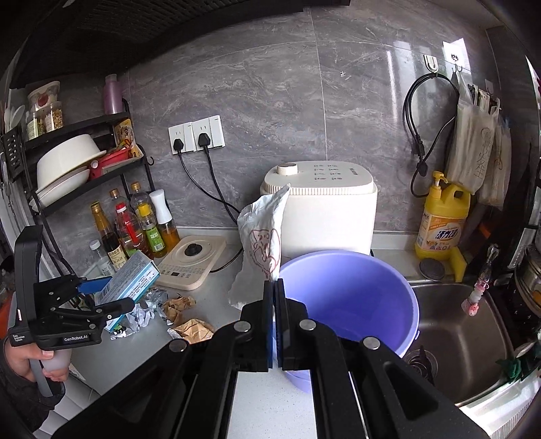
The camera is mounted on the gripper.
Along the camera's viewing axis, the spot at pixel column 197, row 263 is 53.4 centimeters out.
Measured from the camera, the spot at pixel column 260, row 334 sits behind the spot at pixel column 328, row 392 by 3.4 centimeters.
Between the spot at pixel column 136, row 256 and the spot at pixel column 179, row 238, the distance is 44.8 centimeters.
Relative to the camera, the spot at pixel column 114, row 251 sits at a depth of 49.9 centimeters.
The image puts the spot at pixel column 444, row 260 at a depth of 42.2 centimeters.
The spot at pixel column 179, row 238 has a depth from the camera of 65.6 centimeters.
In this image, the depth of the spot at pixel column 136, row 256 is roughly 22.9 centimeters.
The Euclidean distance from the spot at pixel column 444, row 260 to the spot at pixel column 197, row 263 measures 69.0 centimeters.
